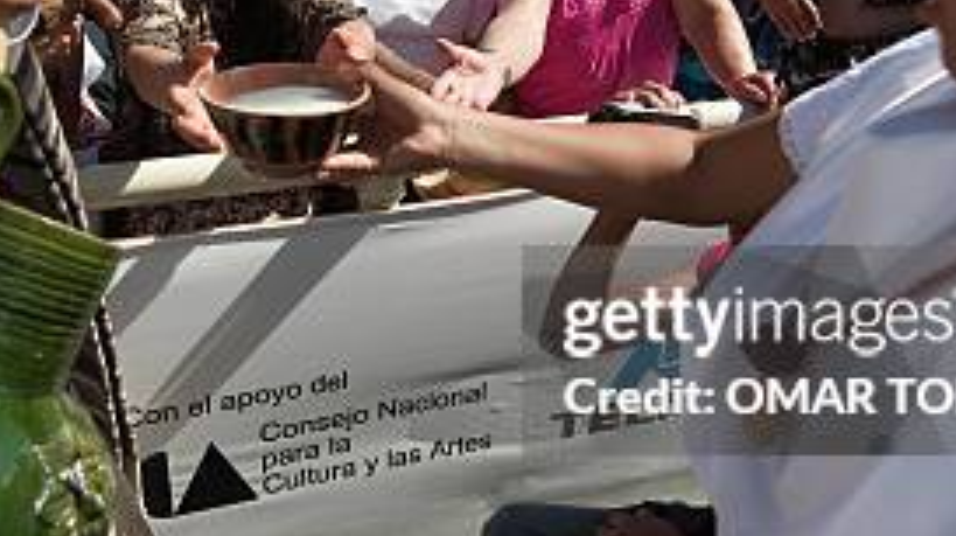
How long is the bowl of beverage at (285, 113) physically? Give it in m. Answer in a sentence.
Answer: Judging from the image, the bowl of beverage at (285, 113) is about 0.16m long.
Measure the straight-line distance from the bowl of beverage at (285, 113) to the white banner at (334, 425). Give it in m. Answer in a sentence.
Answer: Measured point to point, the bowl of beverage at (285, 113) and the white banner at (334, 425) are 0.69m apart.
